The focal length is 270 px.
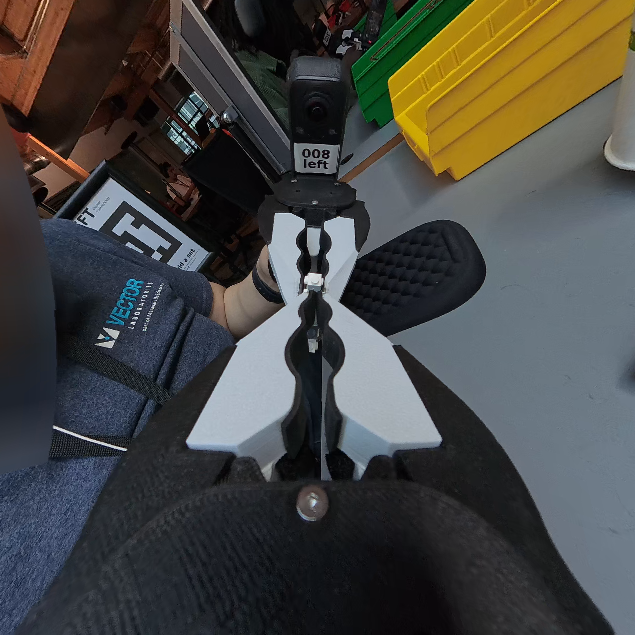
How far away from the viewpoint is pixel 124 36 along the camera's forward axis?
3560 mm

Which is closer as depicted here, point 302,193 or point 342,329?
point 342,329

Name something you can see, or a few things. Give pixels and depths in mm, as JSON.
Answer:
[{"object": "white cylinder", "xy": [622, 120], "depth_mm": 189}]

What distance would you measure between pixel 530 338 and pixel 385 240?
0.220 m

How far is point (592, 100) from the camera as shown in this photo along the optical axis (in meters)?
0.273

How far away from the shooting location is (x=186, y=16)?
0.428m

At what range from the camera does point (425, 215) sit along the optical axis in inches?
13.53

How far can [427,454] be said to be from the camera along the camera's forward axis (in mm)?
62

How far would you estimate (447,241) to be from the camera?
0.268 m

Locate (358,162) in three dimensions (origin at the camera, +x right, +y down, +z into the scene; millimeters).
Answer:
(85, -324, 558)

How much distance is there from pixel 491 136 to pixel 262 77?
77.3 centimetres

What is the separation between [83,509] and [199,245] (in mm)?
675

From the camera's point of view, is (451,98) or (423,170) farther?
(423,170)

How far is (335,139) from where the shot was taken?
0.708ft

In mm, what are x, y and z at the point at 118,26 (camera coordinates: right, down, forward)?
(-2611, -3813, 3497)

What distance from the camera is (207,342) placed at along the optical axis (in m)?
0.312

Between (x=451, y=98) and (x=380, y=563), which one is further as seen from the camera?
(x=451, y=98)

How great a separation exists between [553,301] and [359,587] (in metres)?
0.233
